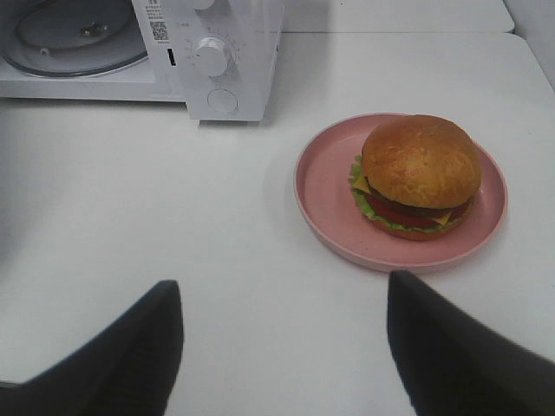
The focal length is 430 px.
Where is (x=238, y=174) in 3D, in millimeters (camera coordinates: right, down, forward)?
(-46, -21, 495)

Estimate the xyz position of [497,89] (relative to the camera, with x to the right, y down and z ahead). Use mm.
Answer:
(291, -137, 581)

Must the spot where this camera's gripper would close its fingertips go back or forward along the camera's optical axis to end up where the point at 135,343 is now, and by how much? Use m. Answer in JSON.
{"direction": "back", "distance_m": 0.035}

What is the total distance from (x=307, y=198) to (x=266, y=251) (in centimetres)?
7.3

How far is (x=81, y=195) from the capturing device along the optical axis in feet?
1.59

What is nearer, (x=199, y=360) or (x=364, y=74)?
(x=199, y=360)

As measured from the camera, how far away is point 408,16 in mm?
723

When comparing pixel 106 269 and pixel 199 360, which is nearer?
pixel 199 360

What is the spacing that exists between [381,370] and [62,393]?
0.32 metres

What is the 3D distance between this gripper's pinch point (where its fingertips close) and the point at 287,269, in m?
0.29

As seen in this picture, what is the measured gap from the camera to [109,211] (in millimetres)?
467

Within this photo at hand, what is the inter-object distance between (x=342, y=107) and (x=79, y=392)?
53.3 cm

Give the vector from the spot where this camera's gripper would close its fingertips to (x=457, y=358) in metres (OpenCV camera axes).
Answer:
(0.032, -0.001, -0.041)

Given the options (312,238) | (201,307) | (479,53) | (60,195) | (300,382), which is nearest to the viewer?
(300,382)

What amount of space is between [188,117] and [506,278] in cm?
40.7

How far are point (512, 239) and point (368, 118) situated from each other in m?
0.20

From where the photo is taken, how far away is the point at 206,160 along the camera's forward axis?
1.682ft

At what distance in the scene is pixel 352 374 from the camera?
0.34 meters

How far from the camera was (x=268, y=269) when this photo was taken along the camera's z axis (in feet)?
1.34

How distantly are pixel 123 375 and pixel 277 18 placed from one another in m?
0.61

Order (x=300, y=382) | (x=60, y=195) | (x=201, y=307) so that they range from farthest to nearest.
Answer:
(x=60, y=195) > (x=201, y=307) > (x=300, y=382)

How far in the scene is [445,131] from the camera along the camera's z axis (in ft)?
1.23

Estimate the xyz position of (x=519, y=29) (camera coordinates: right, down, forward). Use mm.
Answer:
(378, -255, 687)

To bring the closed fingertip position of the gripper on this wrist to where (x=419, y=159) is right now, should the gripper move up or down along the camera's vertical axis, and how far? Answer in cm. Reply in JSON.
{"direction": "up", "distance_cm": 5.8}

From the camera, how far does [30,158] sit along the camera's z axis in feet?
1.74

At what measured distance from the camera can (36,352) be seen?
1.204 feet

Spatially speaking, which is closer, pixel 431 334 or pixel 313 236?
pixel 431 334
